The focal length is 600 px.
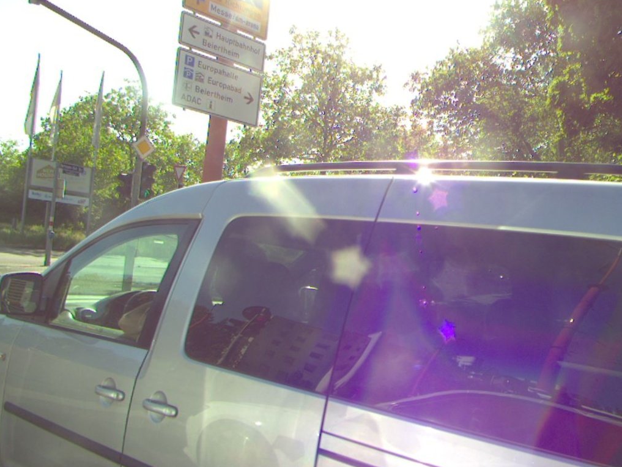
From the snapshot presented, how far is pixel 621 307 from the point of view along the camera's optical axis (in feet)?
4.44

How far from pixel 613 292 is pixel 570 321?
12 centimetres

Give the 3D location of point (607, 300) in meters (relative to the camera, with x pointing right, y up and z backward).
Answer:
(0.72, -0.16, -1.37)

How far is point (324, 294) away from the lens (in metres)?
2.25

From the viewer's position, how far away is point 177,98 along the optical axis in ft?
43.7

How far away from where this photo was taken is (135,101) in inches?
1702

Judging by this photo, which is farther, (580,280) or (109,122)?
(109,122)

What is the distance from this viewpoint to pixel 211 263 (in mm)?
2414

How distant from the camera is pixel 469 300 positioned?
66.9 inches

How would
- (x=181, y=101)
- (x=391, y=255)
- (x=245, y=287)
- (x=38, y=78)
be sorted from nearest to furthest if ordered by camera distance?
1. (x=391, y=255)
2. (x=245, y=287)
3. (x=181, y=101)
4. (x=38, y=78)

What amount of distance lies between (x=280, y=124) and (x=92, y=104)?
14.8 meters

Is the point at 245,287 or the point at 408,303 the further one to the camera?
the point at 245,287

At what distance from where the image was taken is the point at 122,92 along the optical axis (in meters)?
43.7

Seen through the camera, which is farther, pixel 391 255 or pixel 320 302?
pixel 320 302

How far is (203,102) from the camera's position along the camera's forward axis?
13637 mm

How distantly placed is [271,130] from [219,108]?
24.2m

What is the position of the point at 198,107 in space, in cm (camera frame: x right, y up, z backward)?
(-229, 253, -1358)

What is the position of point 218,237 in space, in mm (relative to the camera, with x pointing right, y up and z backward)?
(-340, -17, -2405)

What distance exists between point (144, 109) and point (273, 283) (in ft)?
149

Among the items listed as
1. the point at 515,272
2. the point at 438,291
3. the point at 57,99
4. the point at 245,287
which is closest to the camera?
the point at 515,272

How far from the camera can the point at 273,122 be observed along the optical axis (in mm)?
35251

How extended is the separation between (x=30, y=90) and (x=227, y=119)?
26.8m

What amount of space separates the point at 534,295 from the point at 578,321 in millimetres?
133
